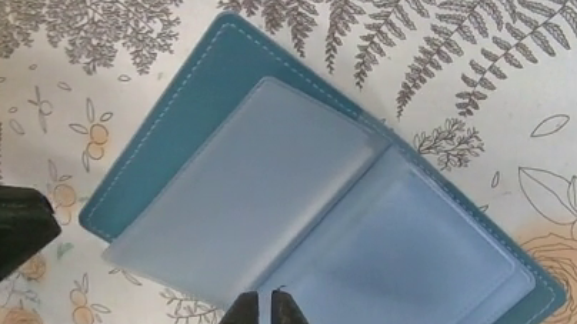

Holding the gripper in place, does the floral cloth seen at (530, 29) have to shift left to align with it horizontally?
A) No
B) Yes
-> B
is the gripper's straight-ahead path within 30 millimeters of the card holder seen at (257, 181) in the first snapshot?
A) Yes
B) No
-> A
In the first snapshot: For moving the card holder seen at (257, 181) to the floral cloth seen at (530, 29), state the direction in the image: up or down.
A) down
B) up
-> B
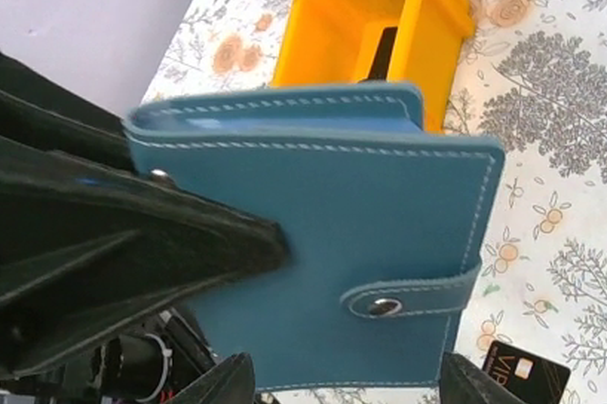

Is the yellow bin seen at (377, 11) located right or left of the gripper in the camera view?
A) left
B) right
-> B
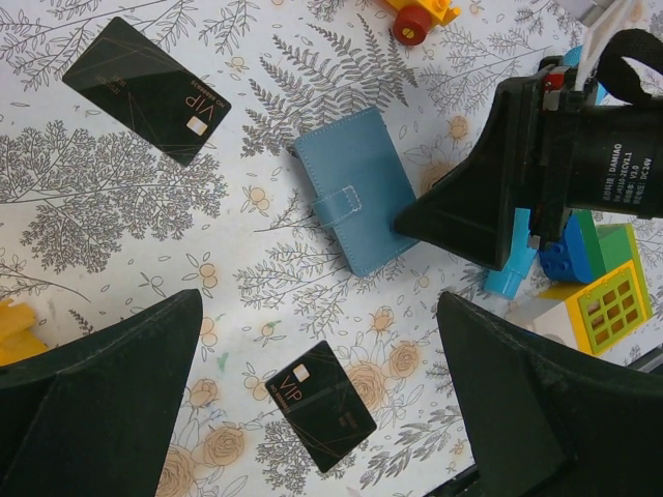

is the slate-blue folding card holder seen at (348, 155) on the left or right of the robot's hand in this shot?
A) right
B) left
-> A
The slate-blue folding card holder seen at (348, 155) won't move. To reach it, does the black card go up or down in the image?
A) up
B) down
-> B
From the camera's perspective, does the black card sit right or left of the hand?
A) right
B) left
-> B
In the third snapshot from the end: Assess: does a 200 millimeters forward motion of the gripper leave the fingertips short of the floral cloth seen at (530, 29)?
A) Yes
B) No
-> B
